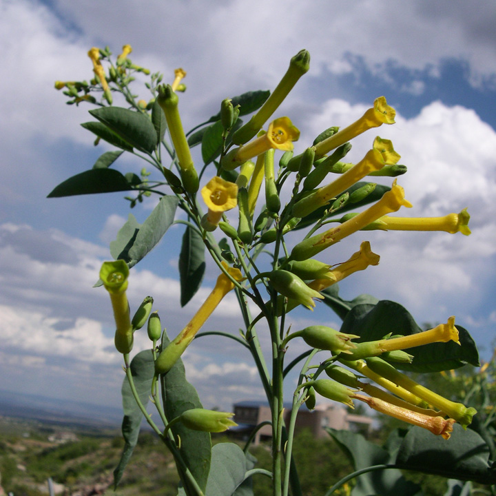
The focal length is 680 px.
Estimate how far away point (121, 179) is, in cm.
32.4
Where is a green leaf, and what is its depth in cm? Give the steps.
Pixel: (178, 405)
Edges: (164, 331), (204, 489)
Span in the image = √((204 − 164)² + (489 − 331)²) = 163 px
Actual span ≈ 4.9 cm
Depth = focal length × actual span / span in the image = 680 × 4.9 / 163 = 20.4 cm
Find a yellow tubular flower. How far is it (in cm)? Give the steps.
Pixel: (352, 224)
Edges: (291, 258), (403, 195)
Span in the image = √((403 − 291)² + (258 − 195)²) = 129 px
Actual span ≈ 4.2 cm
Depth = focal length × actual span / span in the image = 680 × 4.2 / 129 = 22.1 cm
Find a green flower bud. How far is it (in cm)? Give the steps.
Pixel: (274, 98)
Edges: (238, 144), (309, 54)
Span in the image = √((309 − 238)² + (144 − 54)²) = 115 px
Actual span ≈ 3.9 cm
Depth = focal length × actual span / span in the image = 680 × 3.9 / 115 = 23.1 cm
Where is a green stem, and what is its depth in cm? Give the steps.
Pixel: (357, 474)
Edges: (324, 494), (395, 465)
Span in the image = √((395 − 324)² + (494 − 465)²) = 77 px
Actual span ≈ 2.6 cm
Depth = focal length × actual span / span in the image = 680 × 2.6 / 77 = 23.0 cm
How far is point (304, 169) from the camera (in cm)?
22.4
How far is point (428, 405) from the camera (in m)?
0.223
